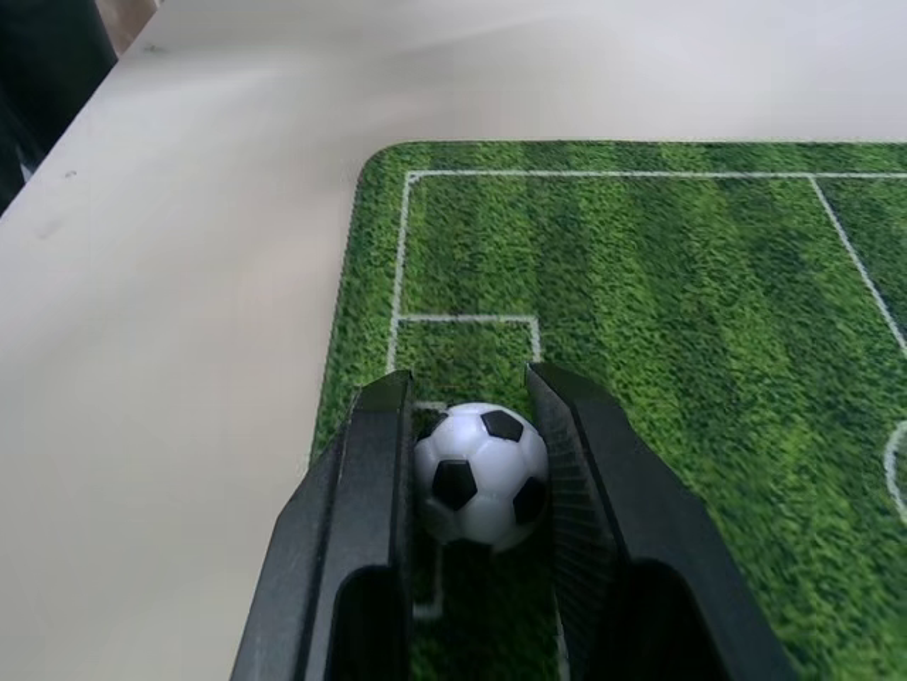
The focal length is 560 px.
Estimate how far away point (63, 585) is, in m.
0.09
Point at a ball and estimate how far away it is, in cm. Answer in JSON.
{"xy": [483, 454], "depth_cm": 8.1}
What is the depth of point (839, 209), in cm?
13.8
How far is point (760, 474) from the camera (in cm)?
10.0
